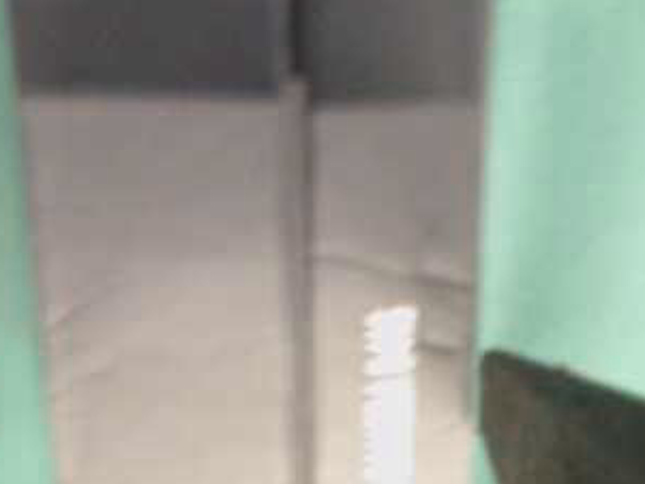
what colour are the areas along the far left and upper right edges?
light mint green

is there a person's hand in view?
no, no hand visible

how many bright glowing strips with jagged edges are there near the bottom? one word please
one

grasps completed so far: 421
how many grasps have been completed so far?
421 grasps have been completed so far.

Farther one, the spot at pixel (151, 455) or the spot at pixel (3, 84)?
spot at pixel (3, 84)

